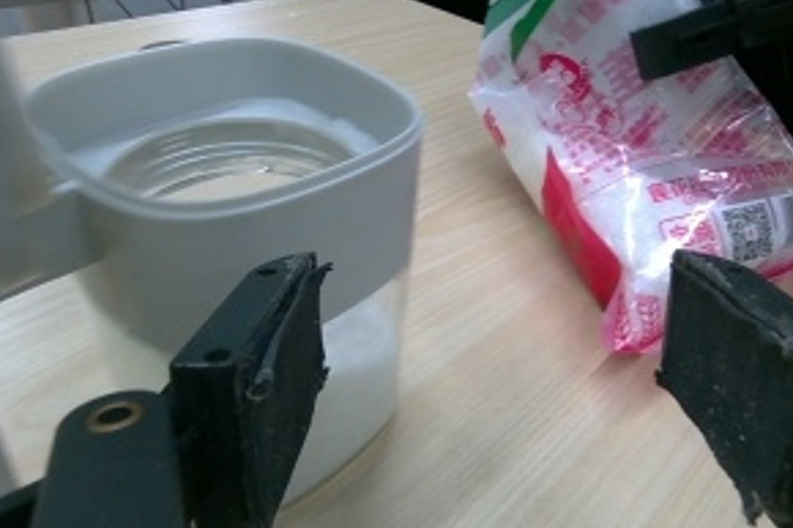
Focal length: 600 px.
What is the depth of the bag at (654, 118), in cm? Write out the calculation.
Real span: about 11.5 cm
Edges: (526, 189), (742, 70)
Apparent span = sqrt((742 - 526)^2 + (189 - 70)^2) = 247 px
Depth = focal length * real span / apparent span = 600 * 11.5 / 247 = 27.9 cm
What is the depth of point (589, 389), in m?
0.213
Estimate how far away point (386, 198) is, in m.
0.127
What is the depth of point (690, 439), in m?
0.201
